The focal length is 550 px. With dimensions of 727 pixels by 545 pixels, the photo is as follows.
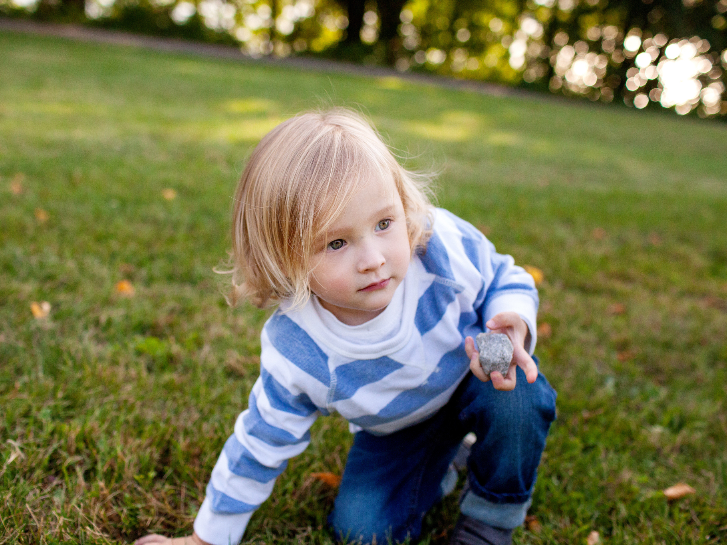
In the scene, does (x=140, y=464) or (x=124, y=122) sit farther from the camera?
(x=124, y=122)

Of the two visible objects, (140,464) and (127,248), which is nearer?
(140,464)

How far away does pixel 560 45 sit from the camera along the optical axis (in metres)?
25.0

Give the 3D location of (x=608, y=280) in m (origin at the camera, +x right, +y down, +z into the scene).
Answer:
(1.47, 0.05, 3.33)

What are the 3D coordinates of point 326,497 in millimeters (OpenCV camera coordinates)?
(-116, 693, 1686)

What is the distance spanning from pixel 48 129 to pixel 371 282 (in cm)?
534

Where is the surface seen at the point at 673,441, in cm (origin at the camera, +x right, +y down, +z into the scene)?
(110, 60, 198)

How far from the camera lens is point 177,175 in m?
4.36

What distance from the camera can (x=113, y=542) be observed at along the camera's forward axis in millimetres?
1379

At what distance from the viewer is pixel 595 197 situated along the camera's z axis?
5.45 metres

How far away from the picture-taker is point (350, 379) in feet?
4.63

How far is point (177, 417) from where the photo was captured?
183 centimetres

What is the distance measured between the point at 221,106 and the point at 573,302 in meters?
6.98

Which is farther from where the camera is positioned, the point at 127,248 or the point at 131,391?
the point at 127,248

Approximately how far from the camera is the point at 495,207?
449cm

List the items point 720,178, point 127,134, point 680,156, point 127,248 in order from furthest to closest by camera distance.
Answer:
point 680,156, point 720,178, point 127,134, point 127,248

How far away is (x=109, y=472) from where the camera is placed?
1577 millimetres

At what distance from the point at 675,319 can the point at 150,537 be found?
2.69 meters

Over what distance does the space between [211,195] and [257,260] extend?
2.73 metres

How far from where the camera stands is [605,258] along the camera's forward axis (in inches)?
144

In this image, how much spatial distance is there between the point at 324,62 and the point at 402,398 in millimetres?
21080

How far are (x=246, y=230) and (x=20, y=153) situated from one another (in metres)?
3.91

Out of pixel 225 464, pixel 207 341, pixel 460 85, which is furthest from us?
pixel 460 85
